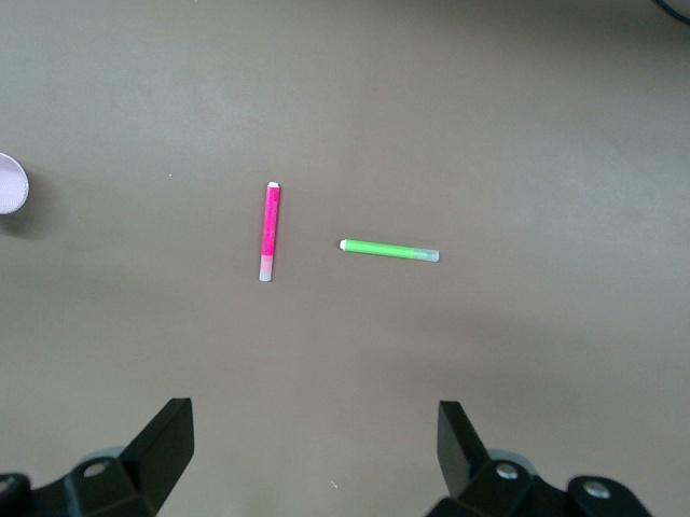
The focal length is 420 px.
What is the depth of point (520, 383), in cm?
59.5
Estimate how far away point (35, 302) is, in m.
0.582
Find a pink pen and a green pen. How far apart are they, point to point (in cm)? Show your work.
Pink pen: pixel (274, 189), depth ~ 54.9 cm
Green pen: pixel (358, 247), depth ~ 56.2 cm
Difference in the image plane ~ 13.5 cm
Depth difference = 56.2 - 54.9 = 1.3 cm
Distance = sqrt(difference in the image plane**2 + depth difference**2) = sqrt(13.5**2 + 1.3**2) = 13.6 cm
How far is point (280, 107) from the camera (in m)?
0.541
